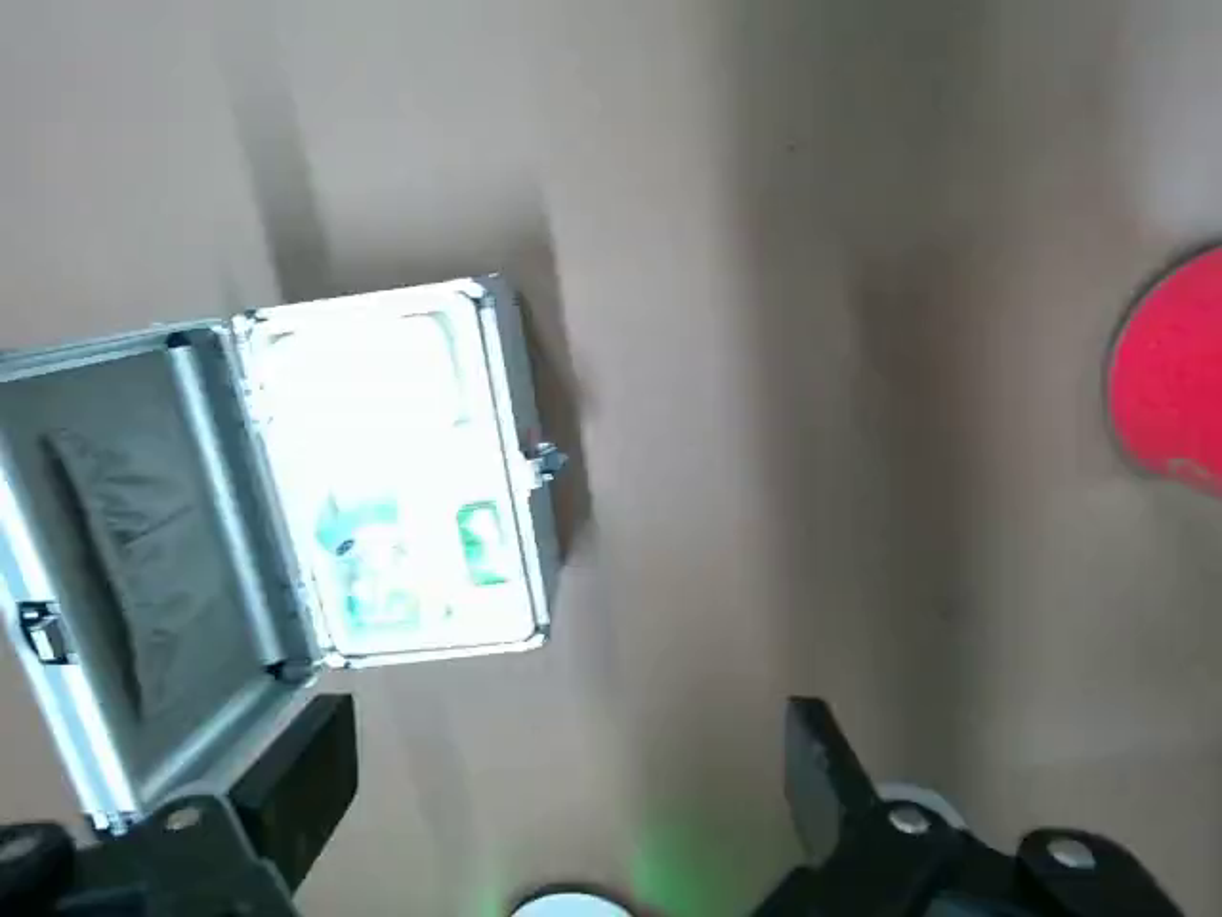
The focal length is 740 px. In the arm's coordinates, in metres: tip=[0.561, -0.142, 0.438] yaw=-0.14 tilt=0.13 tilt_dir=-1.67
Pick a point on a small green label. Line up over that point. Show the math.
Small green label: at (484, 543)
Spot straight below the gripper: (609, 388)
Gap right in the image ≈ -0.087 m
Gap up in the image ≈ -0.094 m
Image right, in the arm's axes = (cos(yaw), sin(yaw)) = (cos(-0.14), sin(-0.14)) = (0.990, -0.140)
Image up, in the arm's axes = (-sin(yaw), cos(yaw)) = (0.140, 0.990)
Move = gap right · image right + gap up · image up = -0.087 · (0.990, -0.140) + (-0.094) · (0.140, 0.990) = (-0.099, -0.081) m
New position = tip + move = (0.561, -0.142) + (-0.099, -0.081) = (0.462, -0.223) m
Length of the move = √((-0.099)² + (-0.081)²) = 0.128 m
Lined up to begin with (within 0.02 m)? 0.128 ≥ 0.02, so no
